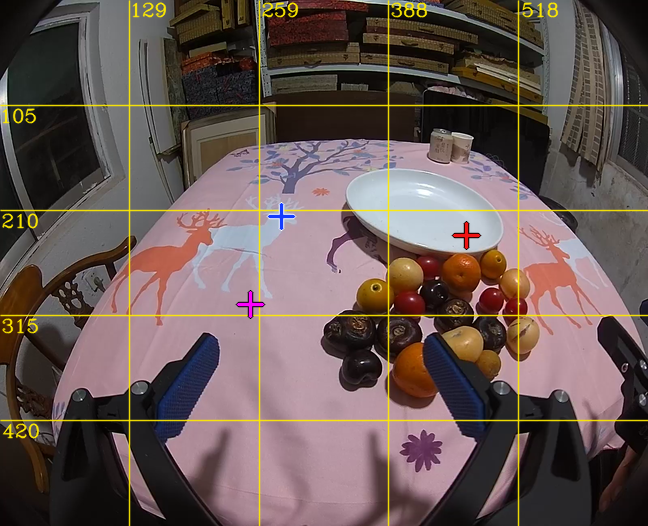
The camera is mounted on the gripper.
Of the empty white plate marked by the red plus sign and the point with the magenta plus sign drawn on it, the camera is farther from the empty white plate marked by the red plus sign.
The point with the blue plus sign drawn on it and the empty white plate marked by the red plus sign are 293 mm apart.
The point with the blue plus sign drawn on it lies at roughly 392 mm from the camera.
